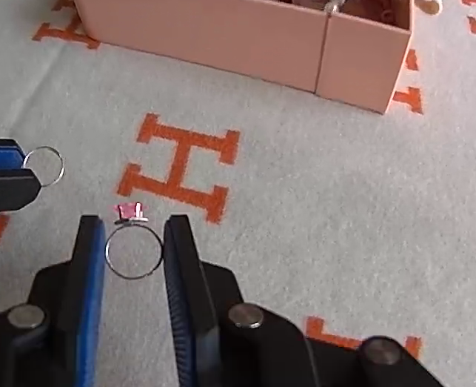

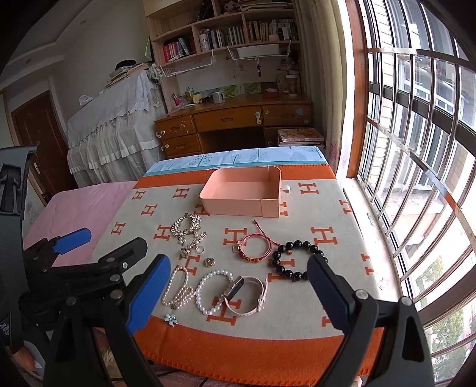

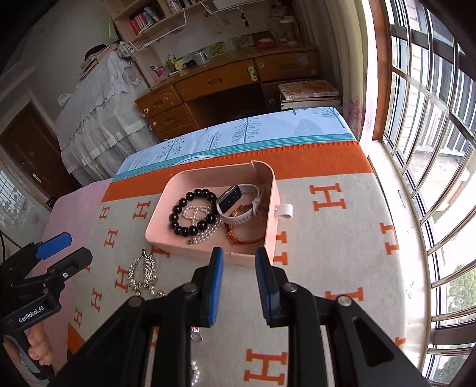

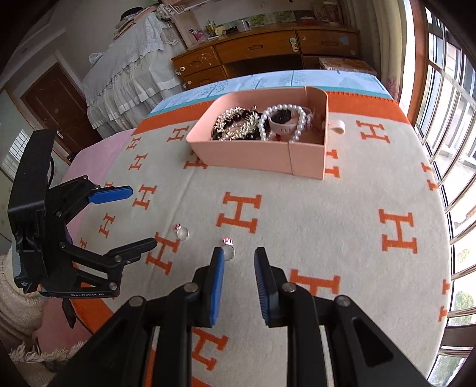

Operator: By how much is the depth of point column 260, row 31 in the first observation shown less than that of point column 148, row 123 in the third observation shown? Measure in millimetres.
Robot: 1012 mm
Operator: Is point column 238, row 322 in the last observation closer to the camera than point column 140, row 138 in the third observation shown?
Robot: Yes
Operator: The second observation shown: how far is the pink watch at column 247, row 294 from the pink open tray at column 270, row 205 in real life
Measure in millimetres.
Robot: 177 mm
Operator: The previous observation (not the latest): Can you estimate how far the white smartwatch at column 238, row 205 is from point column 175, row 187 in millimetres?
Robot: 113 mm
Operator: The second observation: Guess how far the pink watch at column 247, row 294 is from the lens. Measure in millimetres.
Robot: 263 mm
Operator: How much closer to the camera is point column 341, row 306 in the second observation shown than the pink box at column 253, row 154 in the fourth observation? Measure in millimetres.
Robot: 131 mm
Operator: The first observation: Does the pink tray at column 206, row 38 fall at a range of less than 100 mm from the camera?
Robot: No
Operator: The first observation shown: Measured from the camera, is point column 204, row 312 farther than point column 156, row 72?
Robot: No
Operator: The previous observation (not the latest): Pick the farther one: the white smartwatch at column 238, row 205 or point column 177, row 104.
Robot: Point column 177, row 104
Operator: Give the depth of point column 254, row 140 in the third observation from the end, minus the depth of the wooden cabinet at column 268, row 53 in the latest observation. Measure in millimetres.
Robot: 740 mm
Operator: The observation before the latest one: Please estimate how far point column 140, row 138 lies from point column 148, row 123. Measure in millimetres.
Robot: 143 mm
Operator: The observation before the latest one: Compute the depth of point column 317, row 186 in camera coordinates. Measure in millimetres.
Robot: 245 mm
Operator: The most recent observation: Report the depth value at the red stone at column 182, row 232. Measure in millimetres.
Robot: 206 mm
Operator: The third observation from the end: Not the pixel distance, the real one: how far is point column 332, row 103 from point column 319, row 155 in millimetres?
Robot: 317 mm
